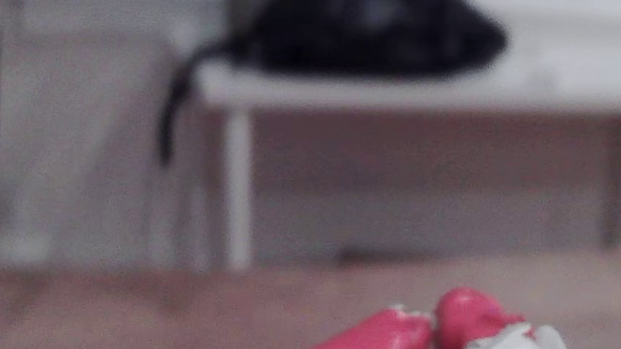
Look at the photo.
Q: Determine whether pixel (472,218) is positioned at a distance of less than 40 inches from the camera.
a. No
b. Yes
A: a.
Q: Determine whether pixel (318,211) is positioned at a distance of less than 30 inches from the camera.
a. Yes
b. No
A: b.
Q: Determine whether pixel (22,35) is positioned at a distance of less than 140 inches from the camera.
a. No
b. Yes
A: b.
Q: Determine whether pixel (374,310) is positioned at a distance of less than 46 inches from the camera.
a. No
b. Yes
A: b.
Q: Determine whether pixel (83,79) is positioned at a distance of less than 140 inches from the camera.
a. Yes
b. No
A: a.
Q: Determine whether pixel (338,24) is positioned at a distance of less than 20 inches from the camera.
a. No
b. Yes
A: a.
